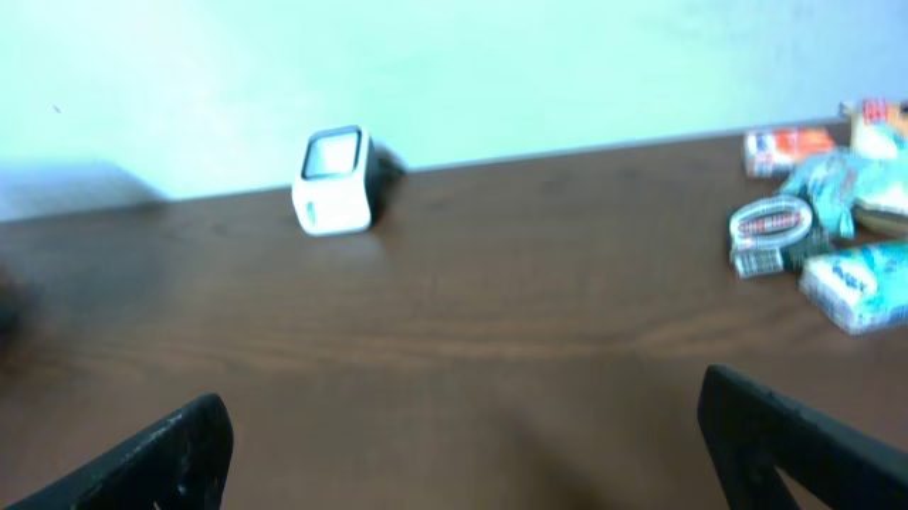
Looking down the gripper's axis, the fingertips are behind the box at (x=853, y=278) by 21.1 cm.
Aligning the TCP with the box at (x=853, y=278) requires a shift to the right.
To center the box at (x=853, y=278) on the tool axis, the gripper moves 27.8 cm right and 7.6 cm down.
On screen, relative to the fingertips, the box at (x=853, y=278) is higher.
